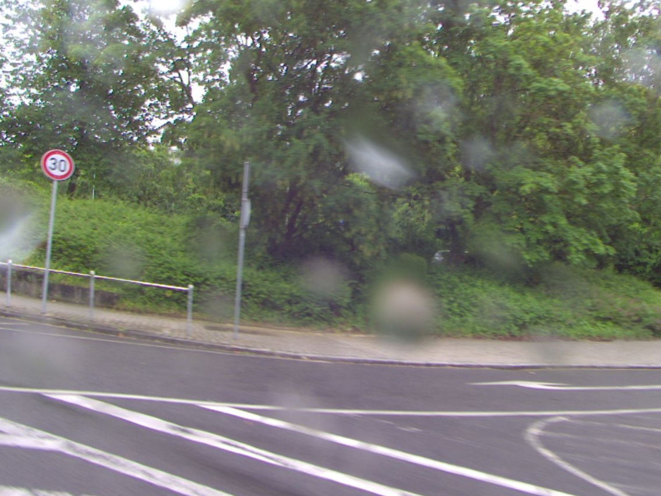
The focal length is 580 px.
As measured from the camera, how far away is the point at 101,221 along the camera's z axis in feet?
55.0

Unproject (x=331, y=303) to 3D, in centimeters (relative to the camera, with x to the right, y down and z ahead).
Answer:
(3, 149, 1591)

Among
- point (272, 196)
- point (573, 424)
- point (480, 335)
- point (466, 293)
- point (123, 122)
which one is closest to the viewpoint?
point (573, 424)

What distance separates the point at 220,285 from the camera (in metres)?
15.1

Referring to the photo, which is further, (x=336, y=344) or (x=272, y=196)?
(x=272, y=196)

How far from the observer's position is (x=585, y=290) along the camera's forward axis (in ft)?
73.8

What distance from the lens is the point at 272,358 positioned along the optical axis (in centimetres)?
1046

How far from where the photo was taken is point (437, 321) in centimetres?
1780

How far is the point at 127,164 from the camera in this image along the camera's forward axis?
24.0m

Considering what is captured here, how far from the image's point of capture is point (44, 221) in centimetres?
1643

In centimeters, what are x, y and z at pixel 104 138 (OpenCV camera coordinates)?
(-822, -381, 2158)

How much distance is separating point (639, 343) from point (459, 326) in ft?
22.4

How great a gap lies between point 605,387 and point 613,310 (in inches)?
462

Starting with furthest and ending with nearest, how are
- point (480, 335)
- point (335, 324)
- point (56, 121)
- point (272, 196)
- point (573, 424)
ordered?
1. point (56, 121)
2. point (480, 335)
3. point (335, 324)
4. point (272, 196)
5. point (573, 424)

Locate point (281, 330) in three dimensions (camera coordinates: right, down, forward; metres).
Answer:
(-1.29, 2.11, 15.20)

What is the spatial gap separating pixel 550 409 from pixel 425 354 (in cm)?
474

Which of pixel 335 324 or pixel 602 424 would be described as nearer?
pixel 602 424

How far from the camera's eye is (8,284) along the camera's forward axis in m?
15.3

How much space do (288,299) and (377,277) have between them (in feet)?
10.7

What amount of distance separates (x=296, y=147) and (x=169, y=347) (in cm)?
528

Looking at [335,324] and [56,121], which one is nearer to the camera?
[335,324]

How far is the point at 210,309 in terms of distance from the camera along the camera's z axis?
15.1m

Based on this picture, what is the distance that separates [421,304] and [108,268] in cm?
941
